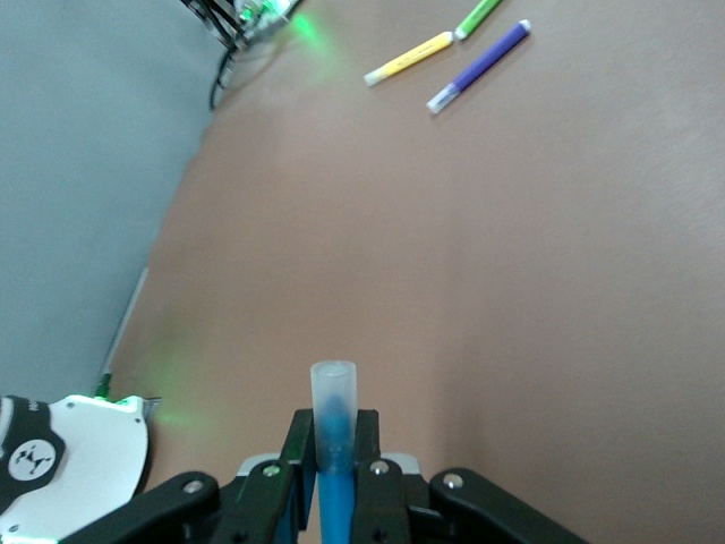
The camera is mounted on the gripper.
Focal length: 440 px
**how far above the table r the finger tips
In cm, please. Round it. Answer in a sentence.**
To bring its tips level with the table, the hand must descend 17 centimeters.

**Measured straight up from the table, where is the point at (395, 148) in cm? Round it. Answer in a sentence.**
Relative to the table, the height of the point at (395, 148) is 0 centimeters.

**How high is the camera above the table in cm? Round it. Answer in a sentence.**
The lens's height over the table is 30 centimeters.

